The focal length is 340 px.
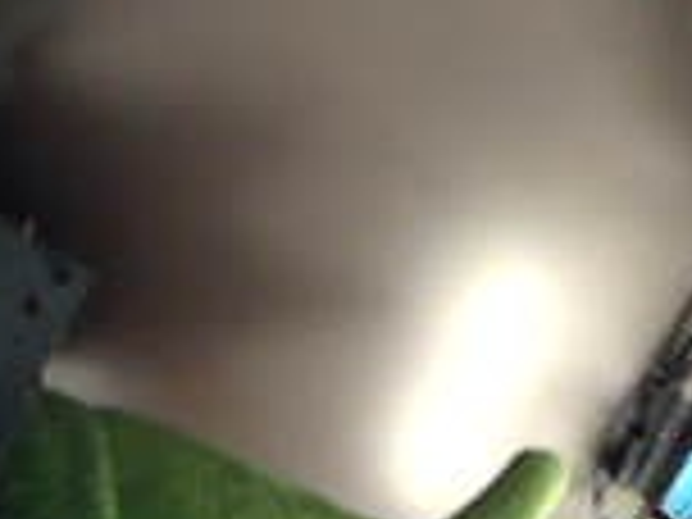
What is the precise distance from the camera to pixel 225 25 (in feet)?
0.212

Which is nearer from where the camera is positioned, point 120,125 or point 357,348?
point 120,125

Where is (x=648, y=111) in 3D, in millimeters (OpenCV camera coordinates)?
(116, -58, 92)

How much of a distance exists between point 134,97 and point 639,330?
224mm

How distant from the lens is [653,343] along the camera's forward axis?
0.146 meters

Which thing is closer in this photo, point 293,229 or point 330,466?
point 293,229

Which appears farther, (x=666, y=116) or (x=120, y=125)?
(x=666, y=116)

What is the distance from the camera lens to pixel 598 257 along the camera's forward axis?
10.9 cm

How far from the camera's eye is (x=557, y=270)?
10.6cm

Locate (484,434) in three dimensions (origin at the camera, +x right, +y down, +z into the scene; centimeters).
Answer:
(5.5, 7.6, 12.9)

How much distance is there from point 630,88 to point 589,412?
0.541ft

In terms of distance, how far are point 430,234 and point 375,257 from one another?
0.64 inches

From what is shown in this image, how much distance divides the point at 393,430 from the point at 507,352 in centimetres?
5.0

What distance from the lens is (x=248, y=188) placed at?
7.9 centimetres

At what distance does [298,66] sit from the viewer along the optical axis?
71mm

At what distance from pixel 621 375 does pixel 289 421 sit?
173mm

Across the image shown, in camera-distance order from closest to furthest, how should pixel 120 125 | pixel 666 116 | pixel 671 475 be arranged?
pixel 120 125 < pixel 666 116 < pixel 671 475

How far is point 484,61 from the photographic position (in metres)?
0.077

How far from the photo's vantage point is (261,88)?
0.234ft

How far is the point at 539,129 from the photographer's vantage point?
87 mm

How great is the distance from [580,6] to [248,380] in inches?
6.05

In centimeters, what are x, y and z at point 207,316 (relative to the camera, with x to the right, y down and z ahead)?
(-3.6, 1.5, 8.8)

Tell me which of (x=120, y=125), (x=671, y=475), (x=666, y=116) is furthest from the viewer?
(x=671, y=475)
